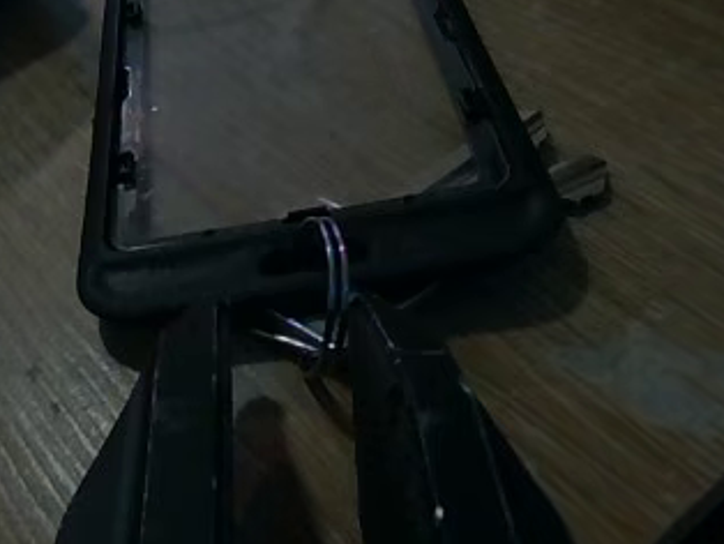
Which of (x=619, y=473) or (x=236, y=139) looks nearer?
(x=619, y=473)

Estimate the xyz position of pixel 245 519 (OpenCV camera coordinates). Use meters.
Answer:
(-0.014, 0.030, 0.110)

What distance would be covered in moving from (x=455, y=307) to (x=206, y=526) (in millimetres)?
65

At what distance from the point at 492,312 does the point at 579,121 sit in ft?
0.14

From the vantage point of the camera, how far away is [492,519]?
0.249 feet

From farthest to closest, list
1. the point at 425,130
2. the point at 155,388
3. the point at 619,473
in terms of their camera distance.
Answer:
1. the point at 425,130
2. the point at 619,473
3. the point at 155,388

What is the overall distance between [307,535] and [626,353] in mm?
48

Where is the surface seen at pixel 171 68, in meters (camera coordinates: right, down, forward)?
(-0.036, -0.038, 0.168)

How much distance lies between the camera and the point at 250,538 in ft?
0.36

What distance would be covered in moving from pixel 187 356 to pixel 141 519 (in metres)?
0.03

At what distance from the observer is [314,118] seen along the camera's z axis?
15.6 centimetres

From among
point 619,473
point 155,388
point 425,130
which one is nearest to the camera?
point 155,388

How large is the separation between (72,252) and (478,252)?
62mm

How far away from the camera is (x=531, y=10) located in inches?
6.78

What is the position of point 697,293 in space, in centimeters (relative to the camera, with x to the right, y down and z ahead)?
(4.4, 0.3, 13.0)

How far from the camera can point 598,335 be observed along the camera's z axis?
0.414 feet

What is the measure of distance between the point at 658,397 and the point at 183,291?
0.06 meters

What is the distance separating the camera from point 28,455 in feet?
0.39

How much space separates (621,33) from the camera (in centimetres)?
16.6

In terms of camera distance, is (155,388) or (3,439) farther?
(3,439)

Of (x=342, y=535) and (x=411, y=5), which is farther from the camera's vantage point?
(x=411, y=5)

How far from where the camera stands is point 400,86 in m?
0.16

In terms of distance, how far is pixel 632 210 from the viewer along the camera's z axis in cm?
14.0
